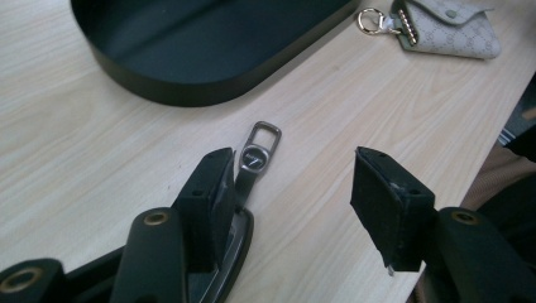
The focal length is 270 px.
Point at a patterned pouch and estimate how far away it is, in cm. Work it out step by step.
Location: (438, 27)
Edges: (358, 17), (493, 32)
Span in pixels = sqrt((493 - 358)**2 + (32 - 17)**2) = 136 px
True span ~ 14.4 cm
Depth = focal length * true span / span in pixels = 270 * 14.4 / 136 = 28.6 cm
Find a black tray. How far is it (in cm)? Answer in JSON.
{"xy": [188, 52], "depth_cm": 21.8}
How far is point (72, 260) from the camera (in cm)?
14.9
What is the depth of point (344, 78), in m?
0.24
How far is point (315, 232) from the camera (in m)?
0.18
